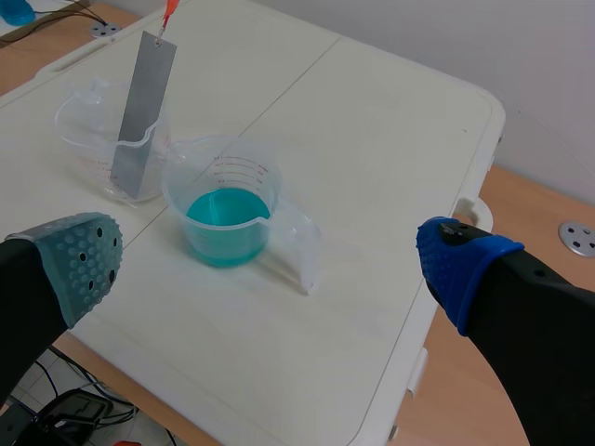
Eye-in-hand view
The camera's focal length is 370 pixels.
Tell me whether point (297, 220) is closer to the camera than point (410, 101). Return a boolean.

True

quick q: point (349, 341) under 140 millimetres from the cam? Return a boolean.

False

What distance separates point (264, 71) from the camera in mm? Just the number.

514

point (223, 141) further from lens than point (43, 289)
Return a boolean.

True

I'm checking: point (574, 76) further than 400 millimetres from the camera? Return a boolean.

True

